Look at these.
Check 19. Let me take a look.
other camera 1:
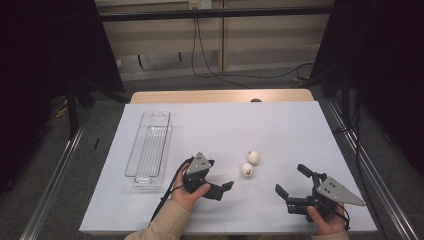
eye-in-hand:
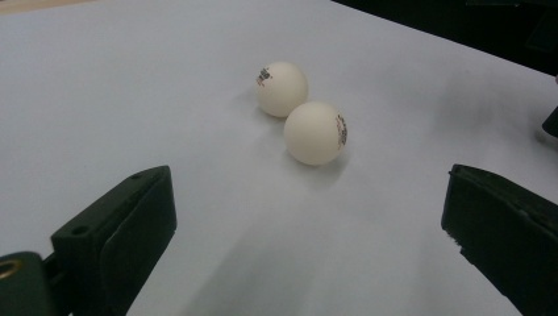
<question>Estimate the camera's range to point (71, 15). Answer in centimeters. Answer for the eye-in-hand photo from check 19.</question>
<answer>Its depth is about 29.1cm.</answer>
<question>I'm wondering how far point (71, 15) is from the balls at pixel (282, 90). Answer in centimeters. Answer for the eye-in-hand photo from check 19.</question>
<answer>Roughly 25.6cm in a straight line.</answer>
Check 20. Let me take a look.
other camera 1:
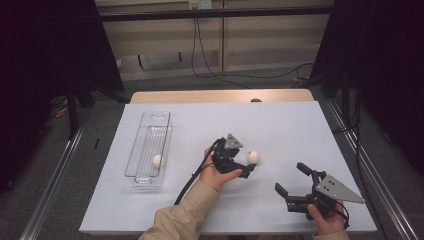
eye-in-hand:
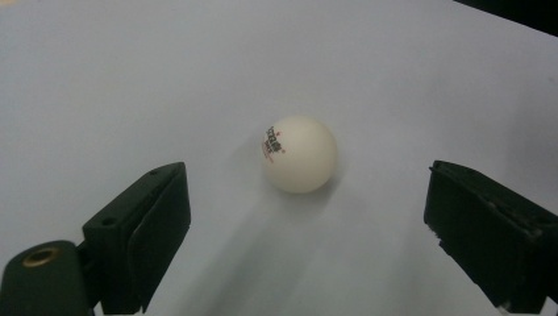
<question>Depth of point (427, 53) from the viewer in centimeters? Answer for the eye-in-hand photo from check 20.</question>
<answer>Approximately 25.3cm.</answer>
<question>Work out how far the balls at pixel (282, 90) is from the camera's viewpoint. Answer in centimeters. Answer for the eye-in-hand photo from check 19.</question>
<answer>Depth: 19.6cm.</answer>
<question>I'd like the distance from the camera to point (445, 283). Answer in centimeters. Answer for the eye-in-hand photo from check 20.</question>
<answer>It's 13.7cm away.</answer>
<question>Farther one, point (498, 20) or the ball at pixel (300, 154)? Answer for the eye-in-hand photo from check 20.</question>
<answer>I think point (498, 20).</answer>
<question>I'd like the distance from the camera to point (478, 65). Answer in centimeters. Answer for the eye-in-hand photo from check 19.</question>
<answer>It's roughly 35.0cm from the lens.</answer>
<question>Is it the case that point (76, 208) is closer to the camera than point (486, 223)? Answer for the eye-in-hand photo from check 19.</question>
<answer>No</answer>
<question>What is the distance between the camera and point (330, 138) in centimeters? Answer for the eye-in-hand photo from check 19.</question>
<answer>Estimated at 16.5cm.</answer>
